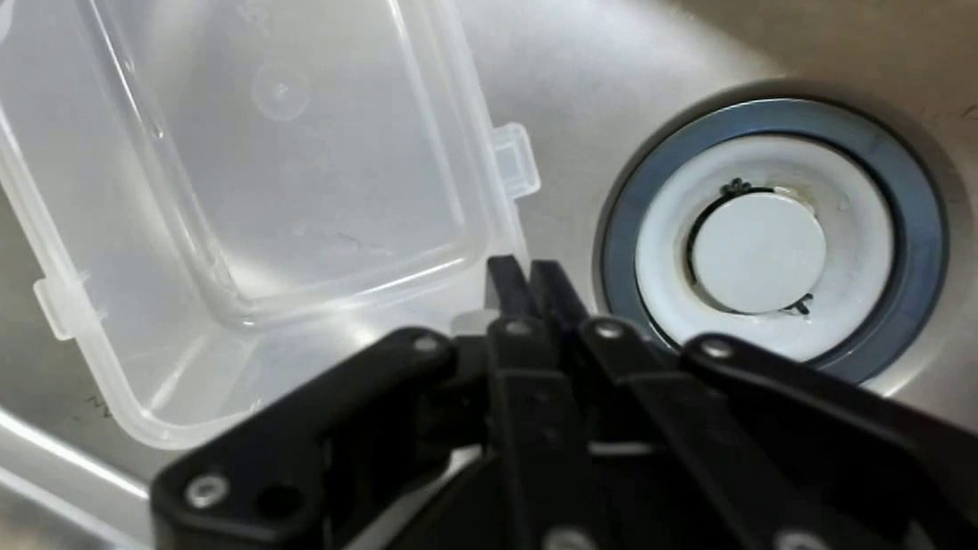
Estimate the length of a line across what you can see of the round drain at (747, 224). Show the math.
Real span ≈ 18.4 cm
Endpoints: (617, 198), (944, 263)
Span in the image = √((944 − 617)² + (263 − 198)²) = 333 px
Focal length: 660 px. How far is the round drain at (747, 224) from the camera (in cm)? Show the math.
Depth = focal length × real span / span in the image = 660 × 18.4 / 333 = 36.5 cm
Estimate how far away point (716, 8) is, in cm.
34.4
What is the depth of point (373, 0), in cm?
23.3
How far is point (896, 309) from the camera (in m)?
0.383
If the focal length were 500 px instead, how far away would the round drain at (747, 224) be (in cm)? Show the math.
Depth = focal length × real span / span in the image = 500 × 18.4 / 333 = 27.6 cm
